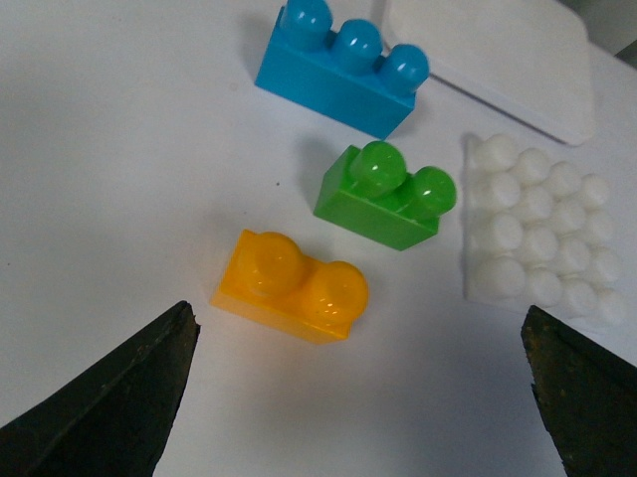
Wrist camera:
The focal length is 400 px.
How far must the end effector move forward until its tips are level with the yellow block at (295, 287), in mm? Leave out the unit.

59

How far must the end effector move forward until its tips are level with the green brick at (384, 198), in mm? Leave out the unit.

119

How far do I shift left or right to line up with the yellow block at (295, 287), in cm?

2.0 to the left

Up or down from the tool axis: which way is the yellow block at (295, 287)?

down

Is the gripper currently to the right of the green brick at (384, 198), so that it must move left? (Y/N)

N.

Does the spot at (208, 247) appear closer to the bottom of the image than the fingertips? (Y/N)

N.

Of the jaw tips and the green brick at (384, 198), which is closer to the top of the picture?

The green brick at (384, 198).

